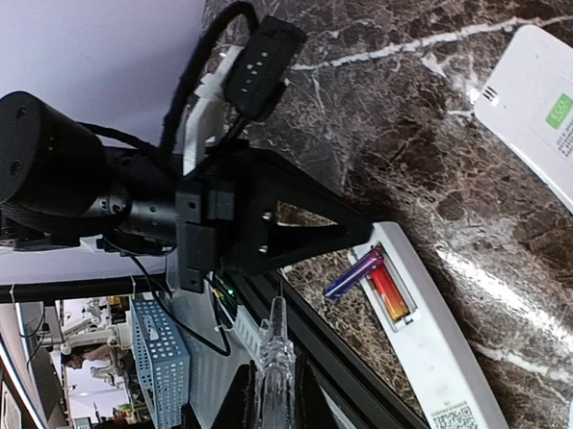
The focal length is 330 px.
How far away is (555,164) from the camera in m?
0.103

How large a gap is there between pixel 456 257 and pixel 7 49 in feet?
2.185

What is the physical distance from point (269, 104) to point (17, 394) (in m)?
6.994

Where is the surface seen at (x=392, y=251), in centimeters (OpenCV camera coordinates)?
(5.9, 2.1, 17.7)

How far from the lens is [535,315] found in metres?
0.123

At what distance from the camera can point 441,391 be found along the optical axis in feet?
0.475

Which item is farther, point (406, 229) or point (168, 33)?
point (168, 33)

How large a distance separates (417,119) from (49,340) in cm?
94.2

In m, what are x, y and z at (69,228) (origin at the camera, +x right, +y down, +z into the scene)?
(-0.138, 0.009, 0.179)

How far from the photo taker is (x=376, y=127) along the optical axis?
0.207m

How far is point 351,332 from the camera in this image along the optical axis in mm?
232

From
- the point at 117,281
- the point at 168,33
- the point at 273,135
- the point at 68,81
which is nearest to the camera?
the point at 273,135

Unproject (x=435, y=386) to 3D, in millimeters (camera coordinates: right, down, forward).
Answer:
(80, 92, 148)

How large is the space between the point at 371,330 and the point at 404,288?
6.2 centimetres

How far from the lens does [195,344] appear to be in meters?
0.553

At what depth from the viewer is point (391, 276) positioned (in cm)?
17.9

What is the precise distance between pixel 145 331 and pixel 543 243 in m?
0.661

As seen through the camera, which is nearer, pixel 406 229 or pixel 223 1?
pixel 406 229

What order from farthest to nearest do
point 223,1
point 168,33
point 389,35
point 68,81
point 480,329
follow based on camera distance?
point 168,33 > point 68,81 > point 223,1 > point 389,35 > point 480,329

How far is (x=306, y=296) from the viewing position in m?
0.278

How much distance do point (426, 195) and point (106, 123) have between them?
545 mm

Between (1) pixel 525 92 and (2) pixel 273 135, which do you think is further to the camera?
(2) pixel 273 135

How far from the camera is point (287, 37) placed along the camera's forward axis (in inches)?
5.59
